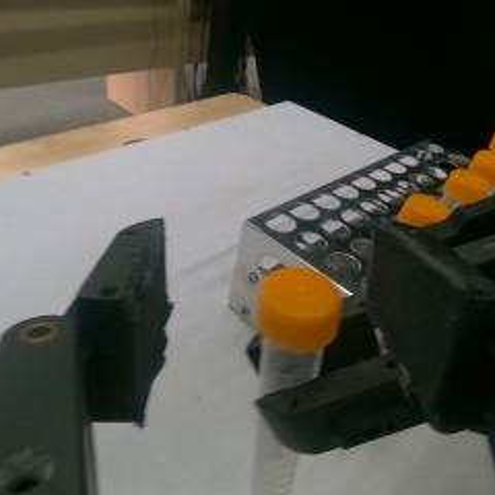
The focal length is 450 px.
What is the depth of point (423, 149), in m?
0.39
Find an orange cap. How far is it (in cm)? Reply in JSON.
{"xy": [300, 298], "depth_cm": 11.1}
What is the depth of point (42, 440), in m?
0.05
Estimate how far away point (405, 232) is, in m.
0.09
